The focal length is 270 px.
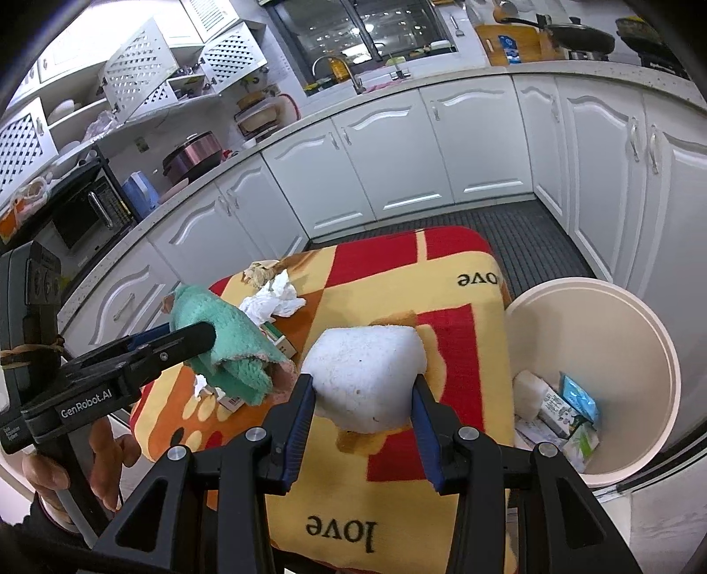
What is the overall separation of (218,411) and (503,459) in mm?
303

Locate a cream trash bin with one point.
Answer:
[641,336]

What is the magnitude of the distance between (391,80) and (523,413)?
5.822 feet

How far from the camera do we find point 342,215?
1.532 m

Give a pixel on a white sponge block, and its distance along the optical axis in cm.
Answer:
[367,375], 11.0 cm

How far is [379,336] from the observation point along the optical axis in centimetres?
12.5

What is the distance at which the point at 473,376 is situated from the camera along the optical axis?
19.9 centimetres

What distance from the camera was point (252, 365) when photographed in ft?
0.502

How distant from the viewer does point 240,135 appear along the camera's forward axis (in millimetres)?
1497

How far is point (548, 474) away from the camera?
5.2cm

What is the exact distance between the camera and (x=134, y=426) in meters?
0.328

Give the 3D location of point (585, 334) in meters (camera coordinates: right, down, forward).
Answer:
(0.347, 0.031, 0.304)

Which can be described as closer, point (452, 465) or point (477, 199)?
point (452, 465)

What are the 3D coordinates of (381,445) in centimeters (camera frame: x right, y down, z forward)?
(1.9, 9.9, 18.9)

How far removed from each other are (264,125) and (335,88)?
1.806 ft

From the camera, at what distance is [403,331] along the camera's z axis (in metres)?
0.126

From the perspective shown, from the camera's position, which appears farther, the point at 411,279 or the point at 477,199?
the point at 477,199

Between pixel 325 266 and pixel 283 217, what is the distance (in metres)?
1.219

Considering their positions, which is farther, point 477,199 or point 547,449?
point 477,199
